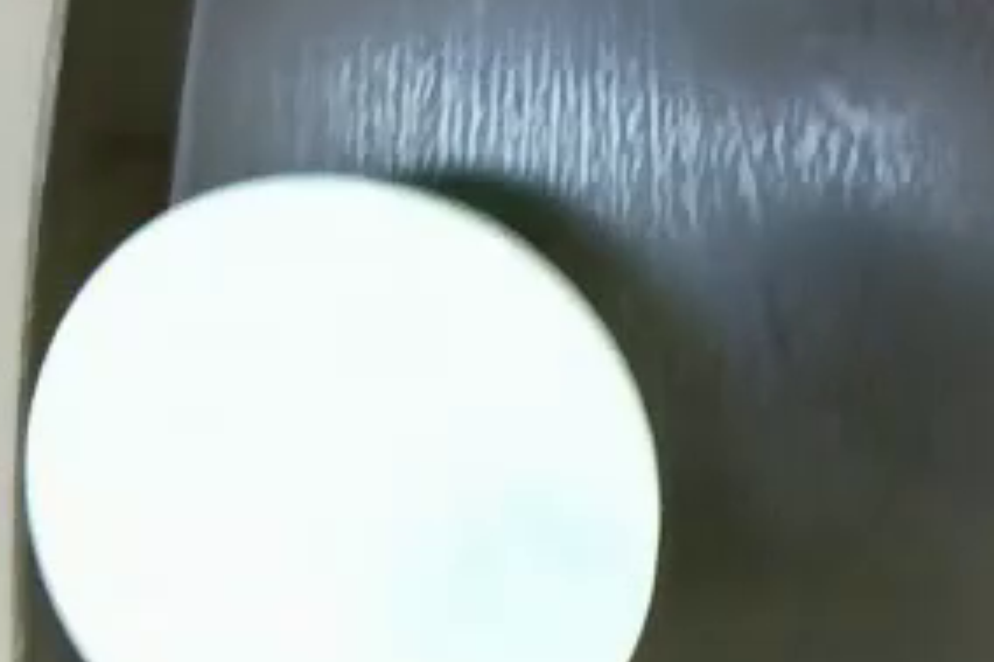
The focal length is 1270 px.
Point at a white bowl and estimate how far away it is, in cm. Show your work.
Pixel: (344, 492)
Opposite edges: (35, 383), (648, 600)
Apparent size = sqrt((648 - 35)^2 + (600 - 383)^2) = 650 px
Physical size: about 11.3 cm
Depth = focal length * physical size / apparent size = 1270 * 11.3 / 650 = 22.1 cm
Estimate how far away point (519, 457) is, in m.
0.21
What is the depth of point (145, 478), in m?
0.21
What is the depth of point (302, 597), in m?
0.21
